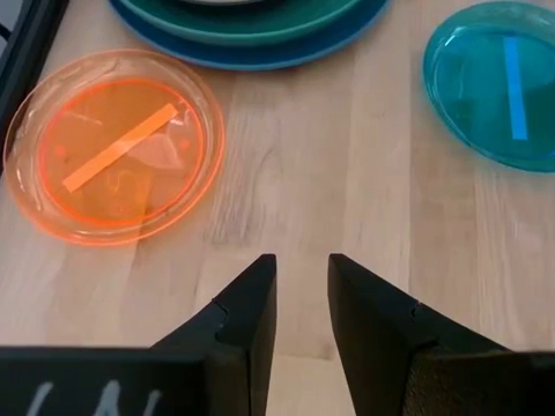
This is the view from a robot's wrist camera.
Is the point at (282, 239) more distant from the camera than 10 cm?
Yes
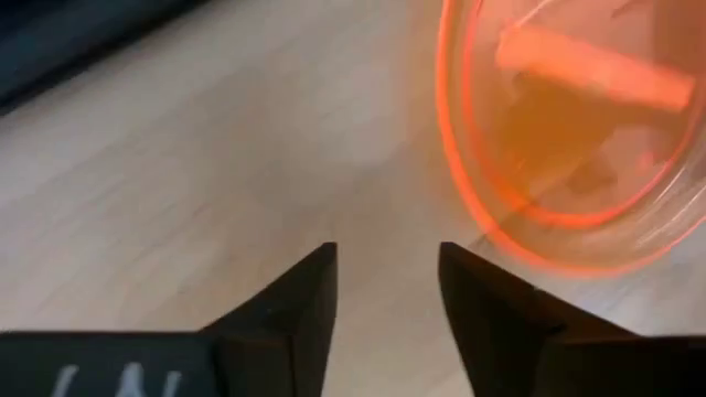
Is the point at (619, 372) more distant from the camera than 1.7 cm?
Yes
